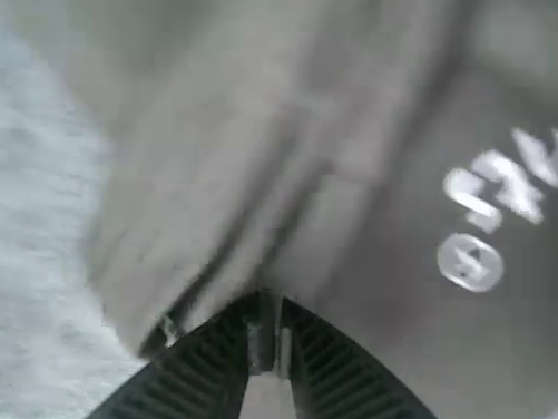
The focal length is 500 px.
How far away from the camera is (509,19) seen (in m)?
0.108

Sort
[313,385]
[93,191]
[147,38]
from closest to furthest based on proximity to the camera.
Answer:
[313,385] < [147,38] < [93,191]

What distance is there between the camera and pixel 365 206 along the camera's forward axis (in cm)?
13.0

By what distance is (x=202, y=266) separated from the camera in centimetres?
14.1

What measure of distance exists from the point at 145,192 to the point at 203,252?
22 millimetres

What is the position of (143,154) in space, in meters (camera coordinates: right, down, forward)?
(-0.034, -0.014, 0.130)

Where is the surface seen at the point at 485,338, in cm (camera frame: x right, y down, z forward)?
(6.1, 3.8, 14.4)

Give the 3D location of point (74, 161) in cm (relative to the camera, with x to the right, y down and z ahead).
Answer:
(-5.5, -1.3, 13.9)

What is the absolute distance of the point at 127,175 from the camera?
0.437 ft

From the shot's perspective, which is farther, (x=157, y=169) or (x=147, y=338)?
(x=147, y=338)

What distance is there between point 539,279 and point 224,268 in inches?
3.44

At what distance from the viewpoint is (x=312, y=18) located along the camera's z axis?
111 mm

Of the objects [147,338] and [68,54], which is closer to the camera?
[68,54]

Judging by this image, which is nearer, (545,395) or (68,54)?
(68,54)

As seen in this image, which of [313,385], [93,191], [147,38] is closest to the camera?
[313,385]

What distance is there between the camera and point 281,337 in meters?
0.122

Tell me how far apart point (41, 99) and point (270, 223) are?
6.5 centimetres

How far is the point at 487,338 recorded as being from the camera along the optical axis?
144 millimetres

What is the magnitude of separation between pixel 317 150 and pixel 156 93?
0.041 meters

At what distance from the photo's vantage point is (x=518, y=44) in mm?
110

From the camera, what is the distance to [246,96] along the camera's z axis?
0.395ft

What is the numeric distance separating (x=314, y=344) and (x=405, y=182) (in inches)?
1.86

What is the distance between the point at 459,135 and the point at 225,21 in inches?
2.39
